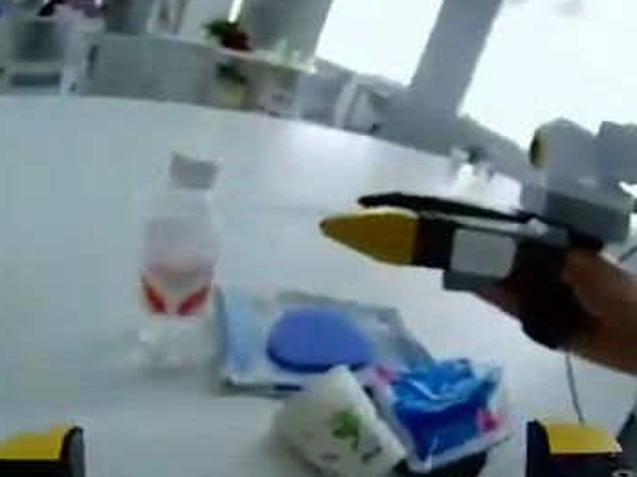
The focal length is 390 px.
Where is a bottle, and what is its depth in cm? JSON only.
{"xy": [178, 233], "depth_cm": 24.2}
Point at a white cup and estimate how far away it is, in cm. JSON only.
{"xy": [331, 422], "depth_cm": 24.7}
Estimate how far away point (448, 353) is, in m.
0.440
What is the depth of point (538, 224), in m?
0.188
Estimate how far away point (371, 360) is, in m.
0.377
